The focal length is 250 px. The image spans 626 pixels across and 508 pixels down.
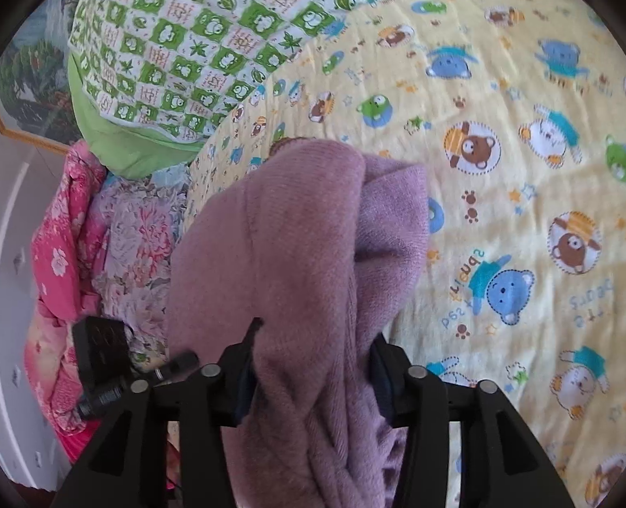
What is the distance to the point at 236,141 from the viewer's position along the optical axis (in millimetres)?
299

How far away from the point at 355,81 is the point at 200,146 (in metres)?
0.371

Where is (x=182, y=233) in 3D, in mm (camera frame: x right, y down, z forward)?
(-264, -44, 457)

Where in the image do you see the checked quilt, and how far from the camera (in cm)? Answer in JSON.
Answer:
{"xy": [185, 65], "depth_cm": 22.4}

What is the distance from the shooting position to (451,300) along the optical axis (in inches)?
4.31

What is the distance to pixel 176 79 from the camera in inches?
9.57

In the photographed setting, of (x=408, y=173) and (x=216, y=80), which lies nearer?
(x=408, y=173)

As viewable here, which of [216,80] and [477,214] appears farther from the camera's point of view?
[216,80]

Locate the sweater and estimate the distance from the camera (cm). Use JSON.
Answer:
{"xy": [283, 256], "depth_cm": 8.9}

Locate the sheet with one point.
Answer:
(518, 114)

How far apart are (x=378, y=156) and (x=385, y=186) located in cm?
2.8

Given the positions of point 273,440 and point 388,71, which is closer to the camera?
point 273,440

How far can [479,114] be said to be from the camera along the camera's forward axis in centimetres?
9.4

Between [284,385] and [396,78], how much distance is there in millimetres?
179

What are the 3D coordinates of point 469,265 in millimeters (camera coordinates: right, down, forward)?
(77, 5, 105)

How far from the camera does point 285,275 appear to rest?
0.088 m

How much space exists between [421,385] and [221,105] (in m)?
0.400

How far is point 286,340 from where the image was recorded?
8.2 centimetres

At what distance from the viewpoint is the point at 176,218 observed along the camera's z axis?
0.475 metres

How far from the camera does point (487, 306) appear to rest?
0.314 feet
